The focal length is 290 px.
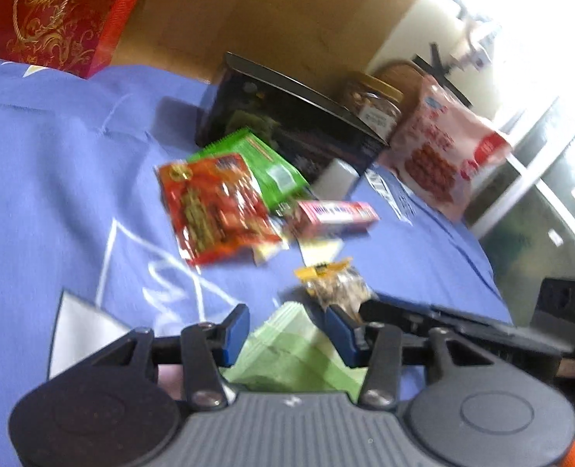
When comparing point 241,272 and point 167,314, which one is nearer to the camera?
point 167,314

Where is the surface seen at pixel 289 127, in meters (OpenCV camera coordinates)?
(0.002, -0.104, 0.270)

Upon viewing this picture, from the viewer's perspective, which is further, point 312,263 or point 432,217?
point 432,217

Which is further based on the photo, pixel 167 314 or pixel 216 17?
pixel 216 17

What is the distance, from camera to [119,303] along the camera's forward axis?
120 millimetres

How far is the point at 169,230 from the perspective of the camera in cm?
17.0

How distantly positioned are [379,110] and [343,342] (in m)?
0.419

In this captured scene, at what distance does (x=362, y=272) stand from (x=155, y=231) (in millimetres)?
175

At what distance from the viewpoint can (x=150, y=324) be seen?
12.3 cm

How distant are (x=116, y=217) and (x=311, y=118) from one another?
20.0cm

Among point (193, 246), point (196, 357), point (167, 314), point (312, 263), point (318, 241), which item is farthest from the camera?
point (318, 241)

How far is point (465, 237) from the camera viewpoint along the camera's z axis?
0.517 meters

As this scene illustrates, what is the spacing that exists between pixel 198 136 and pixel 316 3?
31.8 cm

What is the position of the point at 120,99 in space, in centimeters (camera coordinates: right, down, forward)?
(-17.4, -14.1, 24.0)

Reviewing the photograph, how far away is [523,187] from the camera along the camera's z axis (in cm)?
51.4

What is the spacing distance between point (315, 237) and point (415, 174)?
37.5 cm

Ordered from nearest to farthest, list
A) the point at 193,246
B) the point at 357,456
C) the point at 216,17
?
1. the point at 357,456
2. the point at 193,246
3. the point at 216,17

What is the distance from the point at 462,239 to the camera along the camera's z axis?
1.620 feet

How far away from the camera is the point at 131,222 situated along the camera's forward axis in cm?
15.7

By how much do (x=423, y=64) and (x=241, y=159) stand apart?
1.597 ft

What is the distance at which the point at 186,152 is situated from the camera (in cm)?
24.0

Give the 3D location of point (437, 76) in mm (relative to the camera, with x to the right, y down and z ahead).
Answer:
(316, -337, 487)

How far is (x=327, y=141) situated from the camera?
29.2 cm
